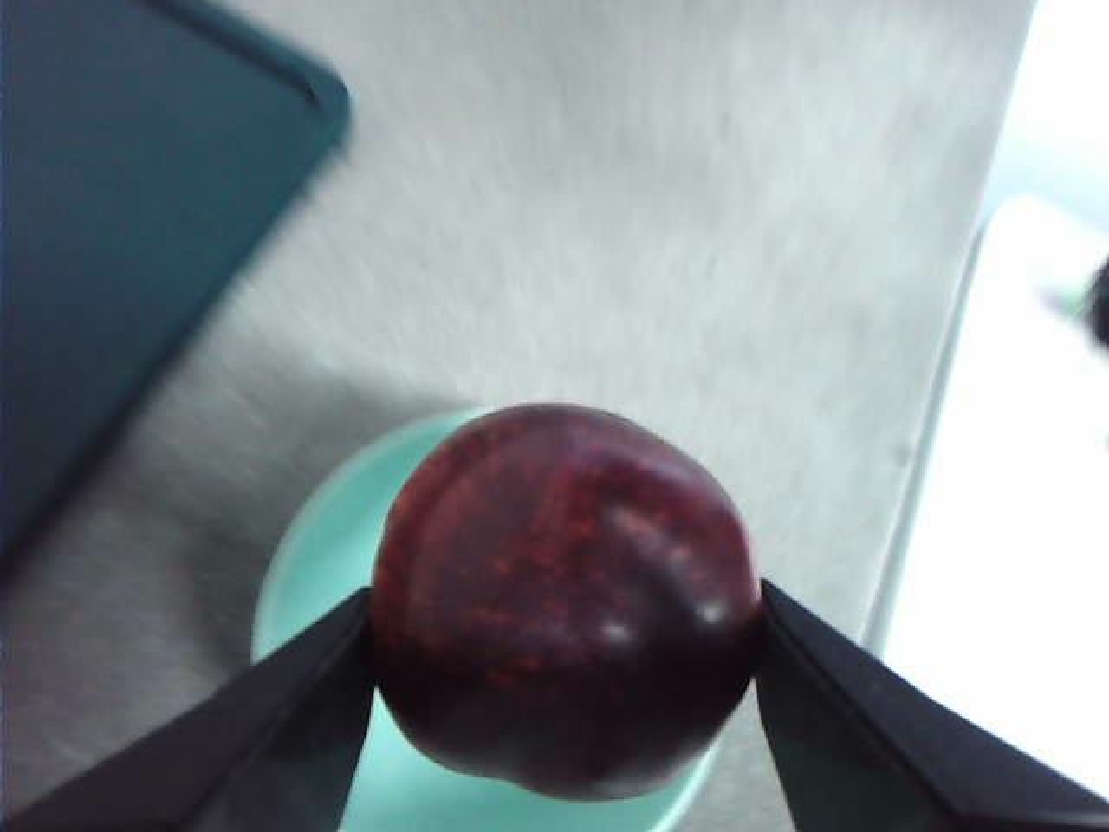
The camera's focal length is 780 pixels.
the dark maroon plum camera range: 10.7 centimetres
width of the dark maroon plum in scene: 5.5 centimetres
